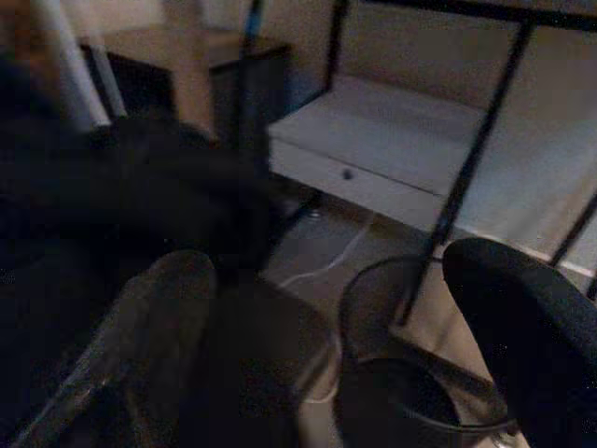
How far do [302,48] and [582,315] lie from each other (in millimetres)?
888

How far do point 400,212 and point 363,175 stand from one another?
81mm

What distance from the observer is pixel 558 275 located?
0.072m

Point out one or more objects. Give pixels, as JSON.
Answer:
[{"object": "wastebasket", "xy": [410, 374]}]

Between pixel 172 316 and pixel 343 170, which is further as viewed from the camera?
pixel 343 170

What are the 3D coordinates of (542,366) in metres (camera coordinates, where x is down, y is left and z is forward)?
(0.025, -0.042, 0.065)

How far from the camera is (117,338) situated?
0.199 feet

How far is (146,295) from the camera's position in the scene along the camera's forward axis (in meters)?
0.071

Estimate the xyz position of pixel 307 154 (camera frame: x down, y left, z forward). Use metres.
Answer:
(-0.118, -0.009, 0.625)

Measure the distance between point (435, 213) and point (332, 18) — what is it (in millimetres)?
480

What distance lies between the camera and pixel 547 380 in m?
0.064

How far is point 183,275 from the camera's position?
3.33 inches

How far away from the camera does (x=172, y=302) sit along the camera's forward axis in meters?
0.076

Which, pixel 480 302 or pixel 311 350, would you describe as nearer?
pixel 480 302

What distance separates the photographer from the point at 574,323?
6.1 centimetres

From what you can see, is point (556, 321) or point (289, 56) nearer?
point (556, 321)

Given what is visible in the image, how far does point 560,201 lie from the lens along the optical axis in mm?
740

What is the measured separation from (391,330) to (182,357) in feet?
2.234
